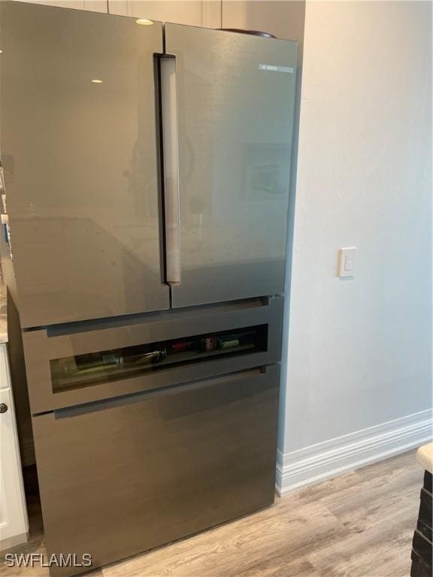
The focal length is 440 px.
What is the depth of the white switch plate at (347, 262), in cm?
189.6
